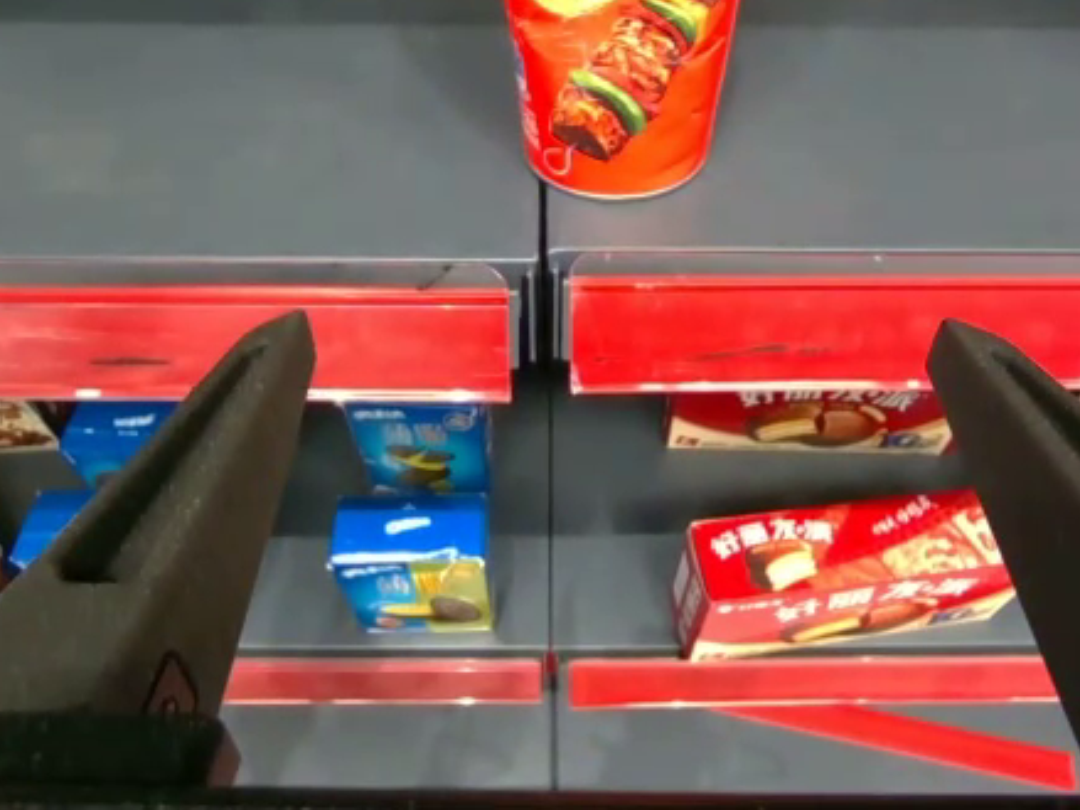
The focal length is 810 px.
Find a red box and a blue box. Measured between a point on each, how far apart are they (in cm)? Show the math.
Red box: pixel (800, 577), depth ≈ 46.7 cm
Blue box: pixel (407, 562), depth ≈ 45.3 cm
Gap in the image plane ≈ 22.6 cm
Depth gap = 46.7 − 45.3 = 1.4 cm
Distance = √(gap in the image plane² + depth gap²) = √(22.6² + 1.4²) = 22.6 cm
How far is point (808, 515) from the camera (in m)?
0.491
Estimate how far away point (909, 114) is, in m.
0.290
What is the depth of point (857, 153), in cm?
27.7
